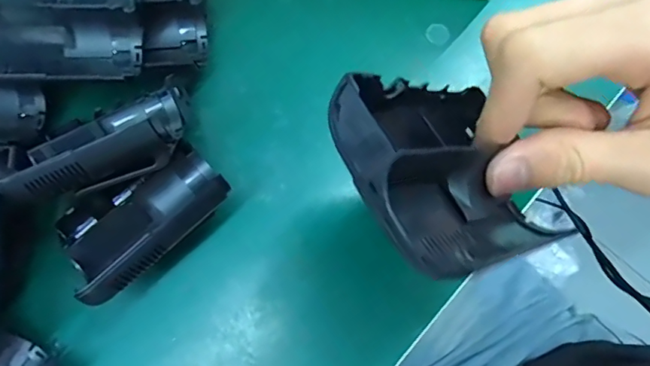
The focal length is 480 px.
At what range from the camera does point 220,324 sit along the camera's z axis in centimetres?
24.2

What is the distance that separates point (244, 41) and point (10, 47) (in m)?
0.121

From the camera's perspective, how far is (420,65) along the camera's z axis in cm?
28.6

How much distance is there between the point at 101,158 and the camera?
20.3 centimetres

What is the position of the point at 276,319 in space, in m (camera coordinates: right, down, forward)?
(-0.025, 0.070, 0.243)

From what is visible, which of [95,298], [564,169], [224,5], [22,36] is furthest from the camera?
[224,5]

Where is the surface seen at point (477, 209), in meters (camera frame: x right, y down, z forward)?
(0.053, 0.009, 0.171)

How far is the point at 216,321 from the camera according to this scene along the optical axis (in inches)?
9.56

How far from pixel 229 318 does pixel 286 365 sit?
0.121 ft

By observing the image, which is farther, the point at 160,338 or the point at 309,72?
the point at 309,72

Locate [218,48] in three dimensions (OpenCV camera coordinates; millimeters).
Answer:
(-63, -79, 278)

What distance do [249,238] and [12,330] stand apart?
11.9 centimetres

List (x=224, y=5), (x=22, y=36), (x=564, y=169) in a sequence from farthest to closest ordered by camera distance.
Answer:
1. (x=224, y=5)
2. (x=22, y=36)
3. (x=564, y=169)

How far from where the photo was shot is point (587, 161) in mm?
169

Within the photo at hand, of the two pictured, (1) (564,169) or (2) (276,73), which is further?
(2) (276,73)

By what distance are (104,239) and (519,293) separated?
1.147 feet

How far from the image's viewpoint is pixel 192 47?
0.869ft

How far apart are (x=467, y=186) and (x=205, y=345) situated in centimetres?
15.3

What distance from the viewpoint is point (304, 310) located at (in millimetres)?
245

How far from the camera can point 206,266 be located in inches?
9.76

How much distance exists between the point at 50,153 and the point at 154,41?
0.082 metres

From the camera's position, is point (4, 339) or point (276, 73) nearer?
point (4, 339)

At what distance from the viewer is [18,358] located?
22.0cm
